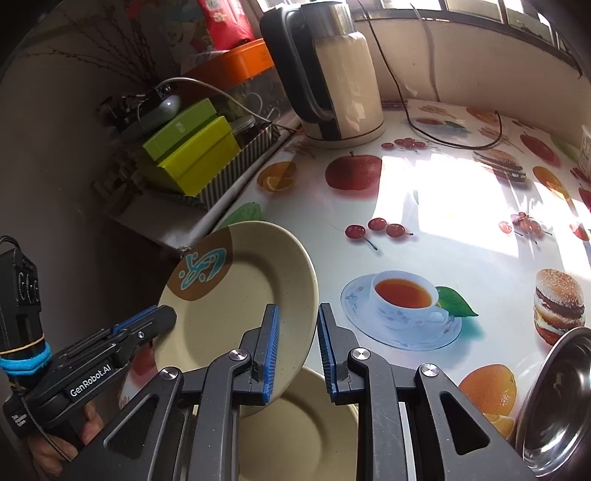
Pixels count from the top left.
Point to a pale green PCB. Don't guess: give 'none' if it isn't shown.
none
How far into the scene is the electric kettle, counting from the camera in m? Number only. Don't guess: give 'none' if it isn't shown.
0.230
Of the table at column 425, row 207 and pixel column 199, row 309, which has the smaller depth? Don't guess: give 'none' if it isn't shown.
pixel column 199, row 309
